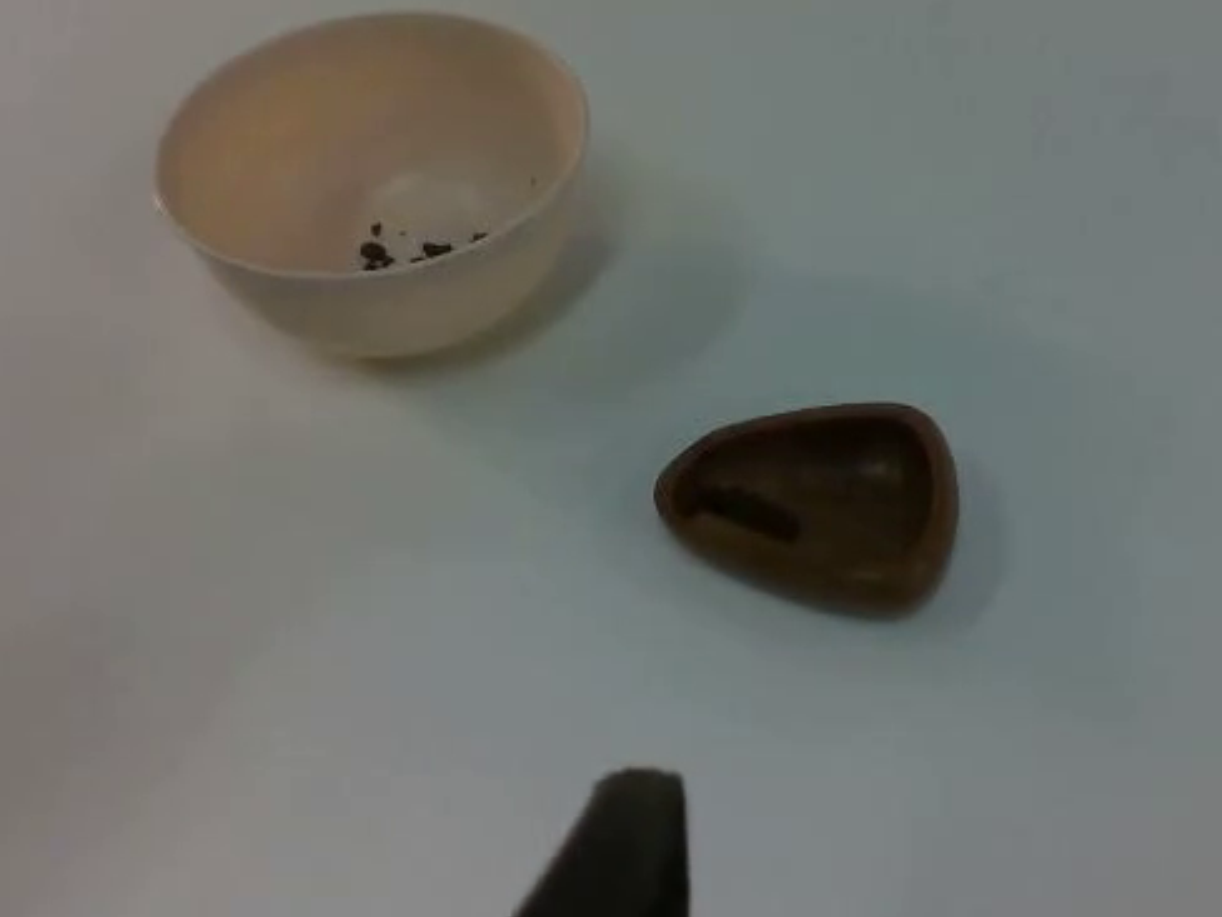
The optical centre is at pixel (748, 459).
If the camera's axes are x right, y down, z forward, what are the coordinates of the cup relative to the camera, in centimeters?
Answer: (3.3, 1.5, 49.3)
